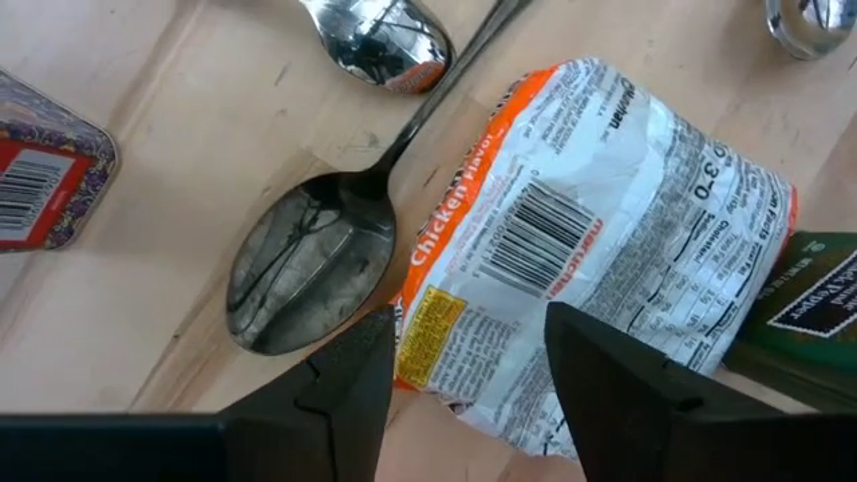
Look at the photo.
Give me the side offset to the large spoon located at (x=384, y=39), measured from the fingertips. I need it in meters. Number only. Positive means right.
-0.026
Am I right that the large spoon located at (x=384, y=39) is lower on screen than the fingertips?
No
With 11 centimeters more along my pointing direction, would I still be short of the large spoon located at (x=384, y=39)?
No
